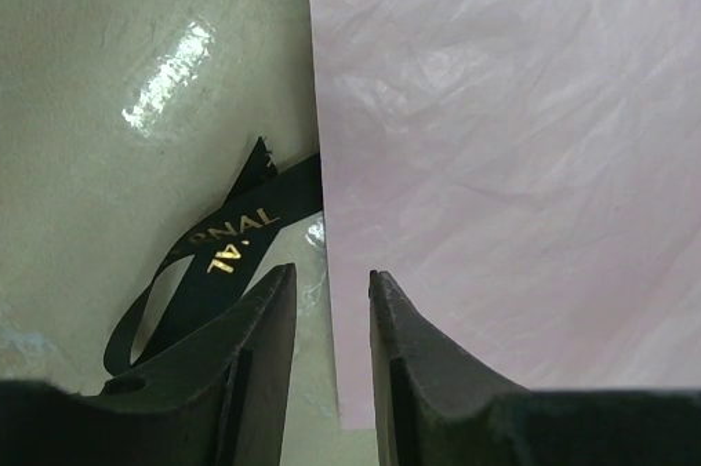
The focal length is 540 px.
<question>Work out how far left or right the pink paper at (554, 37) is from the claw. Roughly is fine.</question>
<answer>3 inches to the right.</answer>
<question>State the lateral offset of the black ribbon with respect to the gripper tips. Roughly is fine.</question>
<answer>2 inches to the left.</answer>
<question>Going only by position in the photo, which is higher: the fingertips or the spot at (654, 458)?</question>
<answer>The fingertips.</answer>
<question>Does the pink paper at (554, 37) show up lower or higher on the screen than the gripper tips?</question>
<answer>Higher.</answer>
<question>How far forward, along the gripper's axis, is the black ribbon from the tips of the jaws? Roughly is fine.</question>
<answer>2 inches.</answer>
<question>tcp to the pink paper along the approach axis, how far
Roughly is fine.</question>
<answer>3 inches.</answer>
